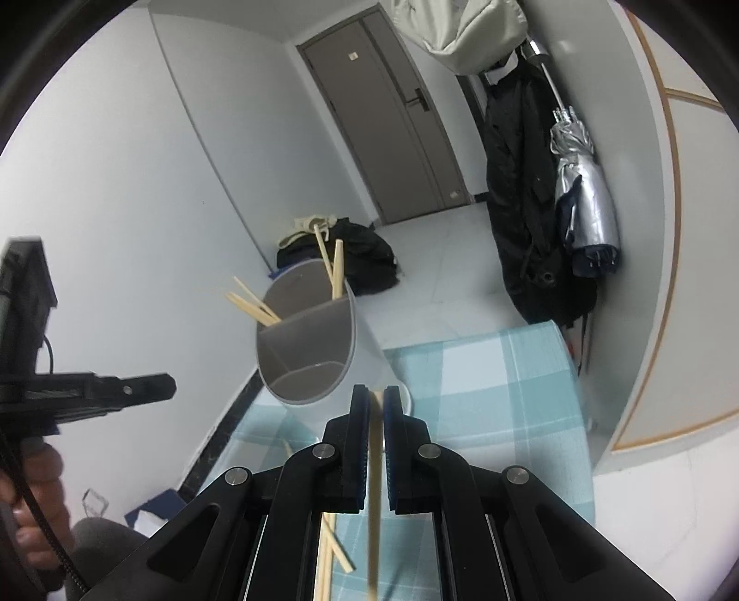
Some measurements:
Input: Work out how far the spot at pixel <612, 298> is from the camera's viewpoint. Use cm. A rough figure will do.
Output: 33
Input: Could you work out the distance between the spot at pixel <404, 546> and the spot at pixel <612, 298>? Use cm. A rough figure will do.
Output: 43
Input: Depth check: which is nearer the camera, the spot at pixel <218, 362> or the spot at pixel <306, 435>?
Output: spot at pixel <306, 435>
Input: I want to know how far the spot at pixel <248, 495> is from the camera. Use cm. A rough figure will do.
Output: 6
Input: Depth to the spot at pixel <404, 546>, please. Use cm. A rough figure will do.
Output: 18
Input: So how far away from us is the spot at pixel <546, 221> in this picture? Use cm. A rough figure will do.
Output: 34
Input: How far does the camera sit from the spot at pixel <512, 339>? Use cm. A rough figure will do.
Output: 32
